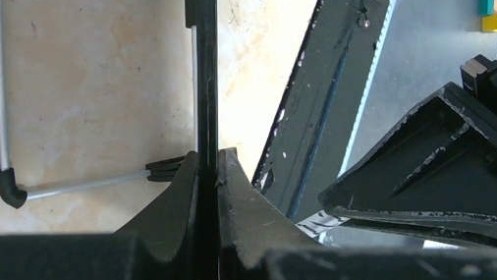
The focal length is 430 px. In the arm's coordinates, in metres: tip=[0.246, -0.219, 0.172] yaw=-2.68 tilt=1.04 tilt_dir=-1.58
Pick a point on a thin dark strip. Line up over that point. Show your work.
Thin dark strip: pixel (204, 18)
Spot straight below the gripper: (59, 136)
Gap right in the picture: about -0.025 m (measured parallel to the ground, though from here the point appears right of the landing spot)
Gap up in the picture: about 0.042 m
Picture right, in the arm's axes = (cos(yaw), sin(yaw)) = (cos(-2.68), sin(-2.68)) = (-0.895, -0.445)
Picture up, in the arm's axes = (-sin(yaw), cos(yaw)) = (0.445, -0.895)
Move = gap right * picture right + gap up * picture up = -0.025 * (-0.895, -0.445) + 0.042 * (0.445, -0.895) = (0.041, -0.026) m
New position = tip + move = (0.246, -0.219) + (0.041, -0.026) = (0.287, -0.245) m
Distance to move = sqrt(0.041^2 + (-0.026)^2) = 0.049 m
Lined up before moving (within 0.02 m)? 0.049 >= 0.02, so no
